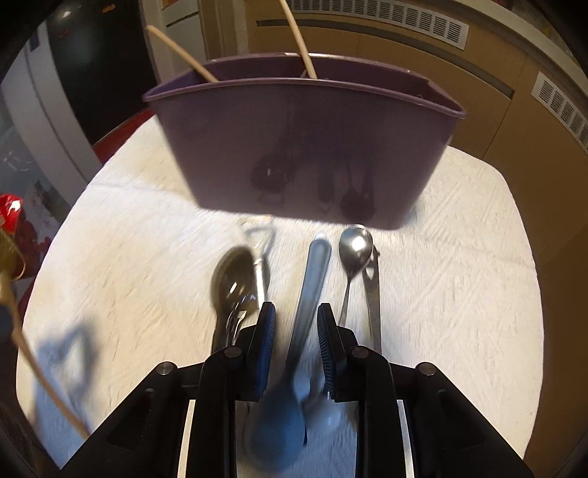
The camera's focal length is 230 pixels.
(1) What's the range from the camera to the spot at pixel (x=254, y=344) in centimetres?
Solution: It's roughly 8.7 cm from the lens.
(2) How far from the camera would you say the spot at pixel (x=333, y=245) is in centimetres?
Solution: Depth: 16.1 cm.
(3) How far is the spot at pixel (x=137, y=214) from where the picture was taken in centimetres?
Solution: The spot at pixel (x=137, y=214) sits about 18.1 cm away.
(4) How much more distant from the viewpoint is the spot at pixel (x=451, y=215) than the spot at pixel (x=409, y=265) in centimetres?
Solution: Approximately 2.4 cm.
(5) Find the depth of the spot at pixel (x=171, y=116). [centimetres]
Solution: Approximately 10.1 cm.
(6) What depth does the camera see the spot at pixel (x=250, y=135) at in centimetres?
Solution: That's 11.1 cm.
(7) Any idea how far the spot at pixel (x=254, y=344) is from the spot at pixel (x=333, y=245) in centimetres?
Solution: roughly 9.6 cm
